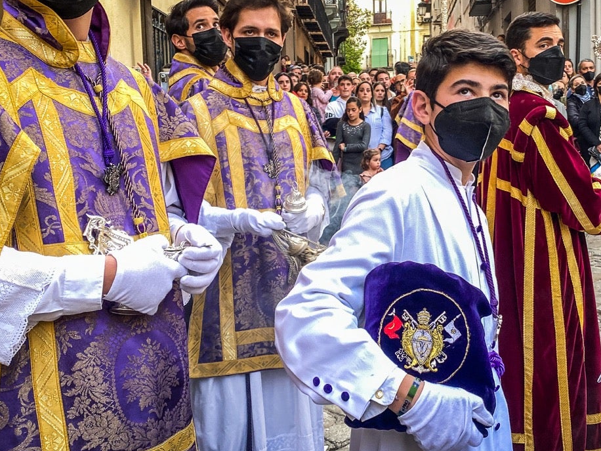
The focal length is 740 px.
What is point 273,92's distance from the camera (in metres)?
3.62

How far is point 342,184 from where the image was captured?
13.6ft

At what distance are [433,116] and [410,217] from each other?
38 centimetres

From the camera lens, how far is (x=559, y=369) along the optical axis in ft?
11.2

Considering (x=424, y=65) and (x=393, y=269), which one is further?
(x=424, y=65)

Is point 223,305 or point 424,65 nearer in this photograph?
point 424,65

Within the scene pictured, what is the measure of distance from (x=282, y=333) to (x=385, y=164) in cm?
994

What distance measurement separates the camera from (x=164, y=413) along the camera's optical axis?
7.19 feet

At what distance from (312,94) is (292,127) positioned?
9.61m

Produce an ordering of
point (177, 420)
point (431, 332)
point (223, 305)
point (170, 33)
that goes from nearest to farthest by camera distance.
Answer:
1. point (431, 332)
2. point (177, 420)
3. point (223, 305)
4. point (170, 33)

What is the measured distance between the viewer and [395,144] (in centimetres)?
886

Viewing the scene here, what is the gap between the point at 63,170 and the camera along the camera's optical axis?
2080 millimetres

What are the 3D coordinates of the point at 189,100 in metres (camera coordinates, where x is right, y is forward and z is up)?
(-0.51, 3.48, 0.58)

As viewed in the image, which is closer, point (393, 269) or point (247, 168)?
point (393, 269)

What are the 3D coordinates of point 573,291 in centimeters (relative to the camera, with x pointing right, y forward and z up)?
(130, 346, -31)

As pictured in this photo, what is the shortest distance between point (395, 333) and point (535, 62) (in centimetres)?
229

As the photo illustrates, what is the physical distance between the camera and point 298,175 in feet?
11.7

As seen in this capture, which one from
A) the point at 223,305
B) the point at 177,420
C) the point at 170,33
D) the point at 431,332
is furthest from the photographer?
the point at 170,33

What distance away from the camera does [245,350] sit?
10.6 ft

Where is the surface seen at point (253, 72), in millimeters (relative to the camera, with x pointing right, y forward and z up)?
(-217, 3495, 717)

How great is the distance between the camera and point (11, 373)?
6.47 ft

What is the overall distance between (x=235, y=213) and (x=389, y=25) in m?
73.3

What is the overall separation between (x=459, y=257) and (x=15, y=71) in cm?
132
